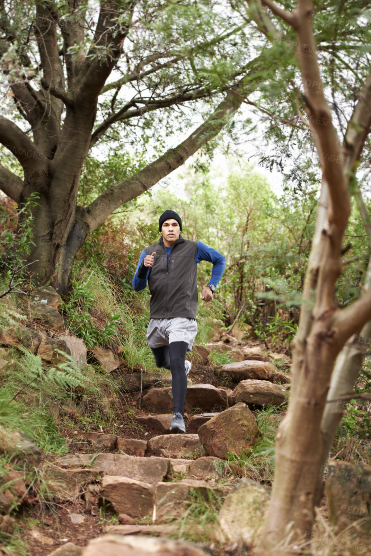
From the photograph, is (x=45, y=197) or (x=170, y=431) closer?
(x=170, y=431)

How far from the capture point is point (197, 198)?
39.0 feet

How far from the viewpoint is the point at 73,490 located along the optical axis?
291 cm

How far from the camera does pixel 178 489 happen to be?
2832 millimetres

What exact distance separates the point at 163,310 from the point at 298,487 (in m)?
2.76

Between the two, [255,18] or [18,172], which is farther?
[18,172]

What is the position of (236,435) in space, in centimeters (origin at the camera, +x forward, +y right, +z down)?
(368, 43, 131)

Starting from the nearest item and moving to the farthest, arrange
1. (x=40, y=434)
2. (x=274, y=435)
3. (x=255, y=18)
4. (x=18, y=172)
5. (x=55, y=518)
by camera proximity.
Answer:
(x=255, y=18) → (x=55, y=518) → (x=40, y=434) → (x=274, y=435) → (x=18, y=172)

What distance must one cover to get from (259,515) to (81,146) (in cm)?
505

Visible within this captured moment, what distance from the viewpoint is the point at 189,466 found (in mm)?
3480

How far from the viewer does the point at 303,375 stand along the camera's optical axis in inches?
76.7

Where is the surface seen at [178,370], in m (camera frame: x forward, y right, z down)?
(4.15, -0.06, 0.87)

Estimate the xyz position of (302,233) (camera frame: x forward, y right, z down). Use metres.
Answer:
(4.77, 1.27, -0.47)

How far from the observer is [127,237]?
7.91m

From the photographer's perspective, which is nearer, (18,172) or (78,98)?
(78,98)

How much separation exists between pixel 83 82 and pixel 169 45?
1.31 metres

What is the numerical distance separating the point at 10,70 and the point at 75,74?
431cm

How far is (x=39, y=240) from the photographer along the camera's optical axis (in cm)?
564

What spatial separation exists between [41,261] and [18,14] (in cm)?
296

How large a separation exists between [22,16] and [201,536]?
5868mm

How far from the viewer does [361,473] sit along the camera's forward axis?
2.36 meters

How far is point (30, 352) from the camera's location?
160 inches

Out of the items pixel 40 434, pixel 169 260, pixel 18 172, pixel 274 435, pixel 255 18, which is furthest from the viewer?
pixel 18 172
